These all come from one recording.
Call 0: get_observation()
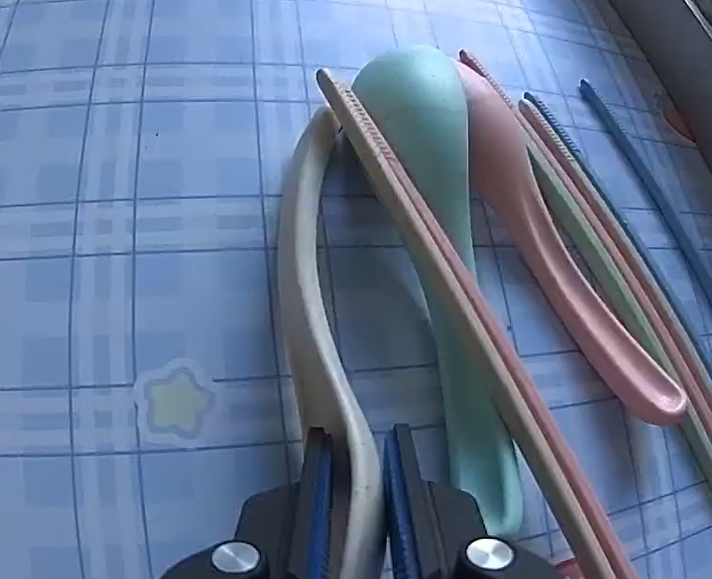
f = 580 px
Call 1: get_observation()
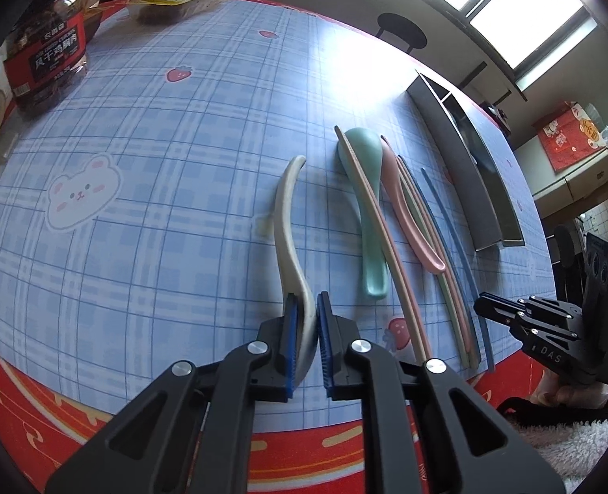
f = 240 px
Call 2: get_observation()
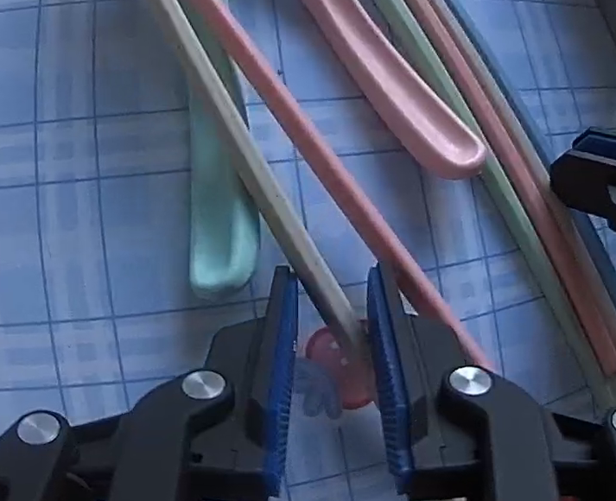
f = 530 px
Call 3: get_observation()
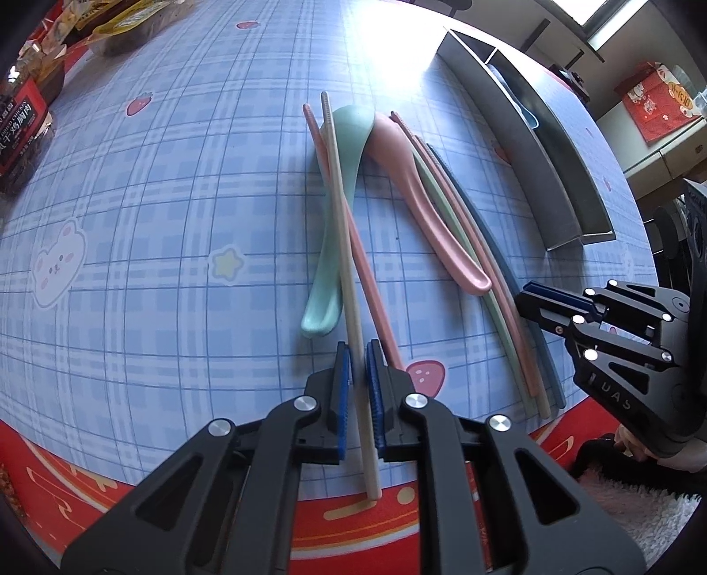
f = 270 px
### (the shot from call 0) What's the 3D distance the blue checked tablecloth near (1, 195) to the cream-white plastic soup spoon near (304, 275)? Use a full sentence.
Measured point to point, the blue checked tablecloth near (1, 195) and the cream-white plastic soup spoon near (304, 275) are 9.0cm apart.

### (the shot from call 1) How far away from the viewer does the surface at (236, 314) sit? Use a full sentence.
As far as I can tell, the surface at (236, 314) is 12.6cm from the camera.

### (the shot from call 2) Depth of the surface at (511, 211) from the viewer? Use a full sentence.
The distance between the lens and the surface at (511, 211) is 14.9cm.

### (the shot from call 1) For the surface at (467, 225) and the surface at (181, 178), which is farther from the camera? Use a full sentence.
Comparing the surface at (467, 225) with the surface at (181, 178), the object at greater depth is the surface at (467, 225).

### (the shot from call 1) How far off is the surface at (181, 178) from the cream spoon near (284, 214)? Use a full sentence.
The surface at (181, 178) lies at a distance from the cream spoon near (284, 214) of about 7.3cm.

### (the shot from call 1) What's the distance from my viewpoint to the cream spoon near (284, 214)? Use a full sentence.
The camera is separated from the cream spoon near (284, 214) by 13.6cm.

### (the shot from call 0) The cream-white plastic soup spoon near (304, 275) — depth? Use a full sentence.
The cream-white plastic soup spoon near (304, 275) lies at roughly 13.2cm from the camera.

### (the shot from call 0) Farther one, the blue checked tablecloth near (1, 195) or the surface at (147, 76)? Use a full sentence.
Depth comparison of the blue checked tablecloth near (1, 195) and the surface at (147, 76): the farther is the surface at (147, 76).

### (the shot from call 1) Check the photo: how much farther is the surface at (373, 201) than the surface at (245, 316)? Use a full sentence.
The difference in camera distance, the surface at (373, 201) minus the surface at (245, 316), is 3.2cm.

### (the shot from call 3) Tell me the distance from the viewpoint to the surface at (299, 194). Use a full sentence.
Looking through the camera, the surface at (299, 194) is about 14.4cm away.

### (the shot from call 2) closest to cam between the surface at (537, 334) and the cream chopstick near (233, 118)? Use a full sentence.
Of the surface at (537, 334) and the cream chopstick near (233, 118), the shallower in depth is the cream chopstick near (233, 118).

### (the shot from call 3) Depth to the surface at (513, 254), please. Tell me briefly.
The depth of the surface at (513, 254) is 17.2cm.

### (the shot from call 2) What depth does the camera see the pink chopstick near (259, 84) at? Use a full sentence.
The pink chopstick near (259, 84) lies at roughly 11.8cm from the camera.

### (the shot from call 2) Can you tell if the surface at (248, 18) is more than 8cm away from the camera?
yes

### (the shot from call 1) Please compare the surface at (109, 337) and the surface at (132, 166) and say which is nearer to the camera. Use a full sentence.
Between the surface at (109, 337) and the surface at (132, 166), the one closer to the camera is the surface at (109, 337).

